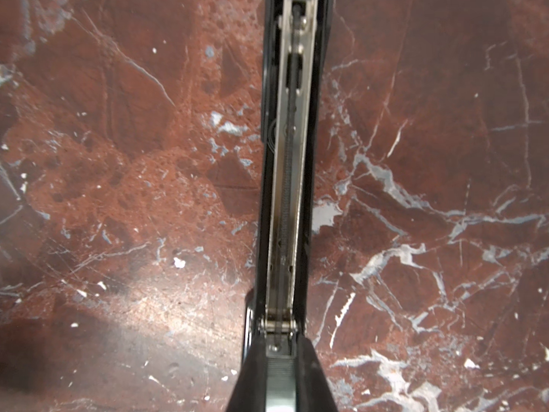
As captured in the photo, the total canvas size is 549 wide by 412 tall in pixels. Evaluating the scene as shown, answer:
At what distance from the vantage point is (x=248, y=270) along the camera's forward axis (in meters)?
0.139

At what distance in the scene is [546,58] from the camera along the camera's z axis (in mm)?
131

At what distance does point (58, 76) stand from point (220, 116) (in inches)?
3.19

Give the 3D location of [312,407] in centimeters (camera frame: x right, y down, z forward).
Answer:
(0.9, 4.6, 6.3)

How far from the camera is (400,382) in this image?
0.147 m

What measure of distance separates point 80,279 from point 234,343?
8.8cm

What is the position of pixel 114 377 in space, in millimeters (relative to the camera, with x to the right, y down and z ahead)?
(-88, 88, 144)

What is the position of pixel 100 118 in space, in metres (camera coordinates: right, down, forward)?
(-0.088, -0.041, 0.130)

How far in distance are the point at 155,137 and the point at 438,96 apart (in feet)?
0.484

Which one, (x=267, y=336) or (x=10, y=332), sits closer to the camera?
(x=267, y=336)

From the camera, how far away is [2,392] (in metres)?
0.143

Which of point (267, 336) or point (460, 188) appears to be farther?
point (460, 188)

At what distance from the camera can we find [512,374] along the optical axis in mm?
148

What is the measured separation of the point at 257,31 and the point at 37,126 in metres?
0.119

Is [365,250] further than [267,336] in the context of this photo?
Yes

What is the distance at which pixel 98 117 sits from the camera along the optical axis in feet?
0.428

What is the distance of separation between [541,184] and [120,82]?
0.745 feet

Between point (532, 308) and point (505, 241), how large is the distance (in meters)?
0.041

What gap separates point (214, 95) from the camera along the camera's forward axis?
13.0 centimetres

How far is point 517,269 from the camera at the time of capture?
142 mm

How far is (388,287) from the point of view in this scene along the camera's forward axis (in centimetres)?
14.2
